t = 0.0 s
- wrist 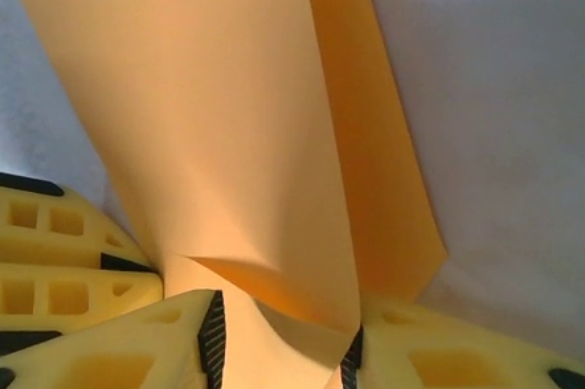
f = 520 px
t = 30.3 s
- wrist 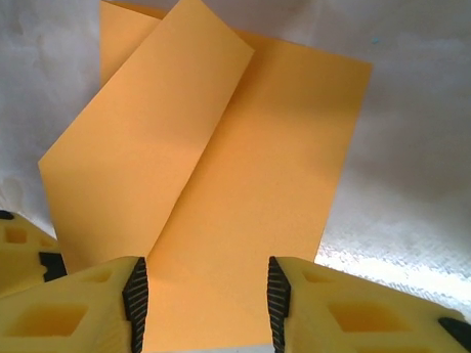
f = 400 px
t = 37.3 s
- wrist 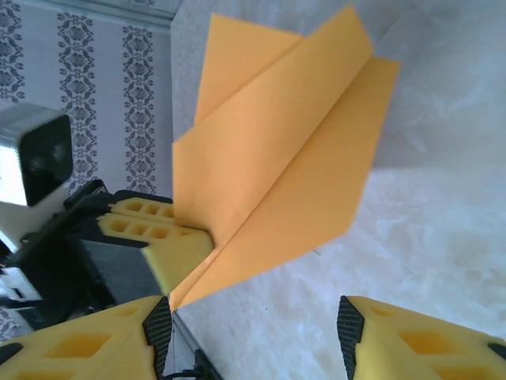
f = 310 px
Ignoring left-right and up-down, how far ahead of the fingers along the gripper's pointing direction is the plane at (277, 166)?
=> about 0.084 m
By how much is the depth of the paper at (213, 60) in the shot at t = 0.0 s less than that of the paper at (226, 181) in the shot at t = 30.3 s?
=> 0.035 m
